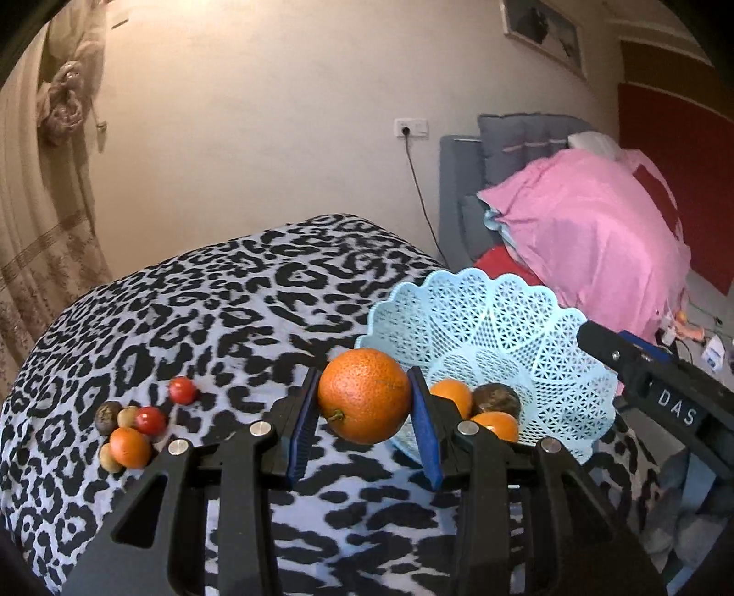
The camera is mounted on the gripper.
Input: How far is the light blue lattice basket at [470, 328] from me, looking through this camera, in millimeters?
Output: 273 mm
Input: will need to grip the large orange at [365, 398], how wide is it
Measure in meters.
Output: 0.034 m
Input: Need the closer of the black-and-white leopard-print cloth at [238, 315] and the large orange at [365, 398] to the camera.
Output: the large orange
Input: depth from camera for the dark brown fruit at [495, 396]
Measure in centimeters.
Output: 18.8 cm
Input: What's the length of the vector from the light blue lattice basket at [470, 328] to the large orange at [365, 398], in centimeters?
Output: 20.9 cm
